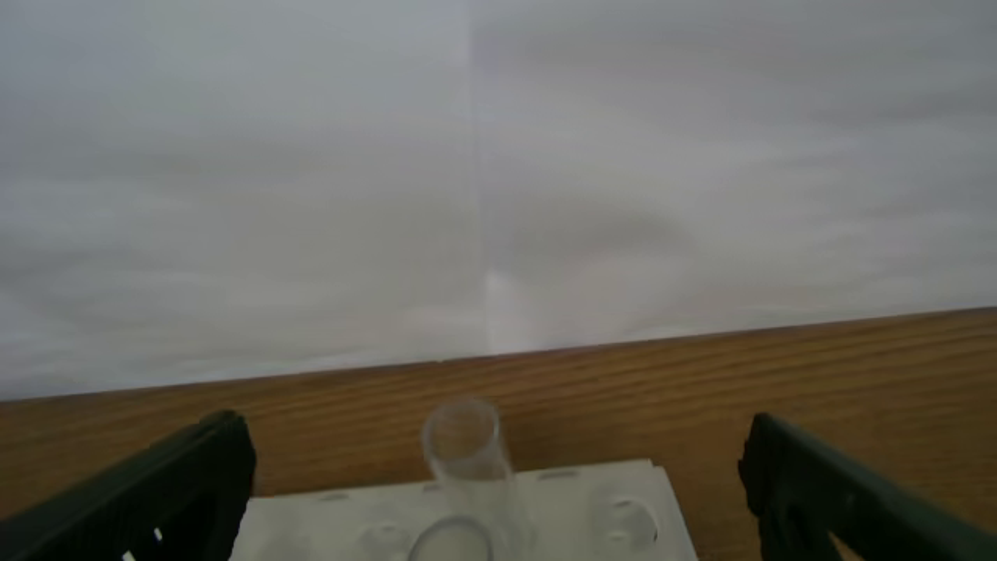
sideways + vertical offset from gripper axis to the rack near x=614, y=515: right by 3.1 cm; down by 4.3 cm
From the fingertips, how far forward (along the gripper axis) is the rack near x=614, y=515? 1.7 cm
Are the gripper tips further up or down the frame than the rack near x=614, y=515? up
